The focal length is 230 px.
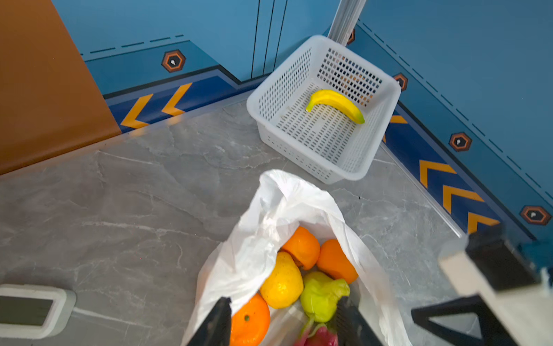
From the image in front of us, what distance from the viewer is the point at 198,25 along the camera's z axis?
1.444 ft

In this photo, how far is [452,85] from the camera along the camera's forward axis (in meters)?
0.503

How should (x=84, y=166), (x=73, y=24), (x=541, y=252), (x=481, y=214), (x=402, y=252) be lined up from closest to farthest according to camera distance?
(x=541, y=252)
(x=73, y=24)
(x=84, y=166)
(x=402, y=252)
(x=481, y=214)

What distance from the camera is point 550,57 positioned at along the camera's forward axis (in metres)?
0.374

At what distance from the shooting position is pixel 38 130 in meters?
0.415

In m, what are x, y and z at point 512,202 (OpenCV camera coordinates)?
(0.515, 0.060, 0.488)

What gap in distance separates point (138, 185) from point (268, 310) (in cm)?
31.6

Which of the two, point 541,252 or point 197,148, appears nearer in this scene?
point 541,252

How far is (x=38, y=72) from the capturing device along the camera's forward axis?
357 mm

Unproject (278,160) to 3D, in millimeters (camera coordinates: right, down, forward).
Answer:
(4, -25, 533)

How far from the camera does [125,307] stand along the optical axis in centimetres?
35.6

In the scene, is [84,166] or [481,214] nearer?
[84,166]

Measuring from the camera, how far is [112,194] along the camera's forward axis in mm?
431

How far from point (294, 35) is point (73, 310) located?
664 mm

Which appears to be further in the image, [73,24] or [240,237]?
[73,24]

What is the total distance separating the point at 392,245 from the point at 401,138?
30.2cm

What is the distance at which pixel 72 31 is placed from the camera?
0.344 metres

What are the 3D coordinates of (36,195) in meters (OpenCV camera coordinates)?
(-0.401, 0.036, 0.406)

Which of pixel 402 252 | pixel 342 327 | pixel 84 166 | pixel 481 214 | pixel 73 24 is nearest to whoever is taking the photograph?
pixel 342 327

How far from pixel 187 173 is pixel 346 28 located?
0.548 meters

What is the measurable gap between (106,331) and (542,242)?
0.485 meters

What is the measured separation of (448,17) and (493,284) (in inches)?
20.64

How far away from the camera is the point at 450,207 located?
604 millimetres
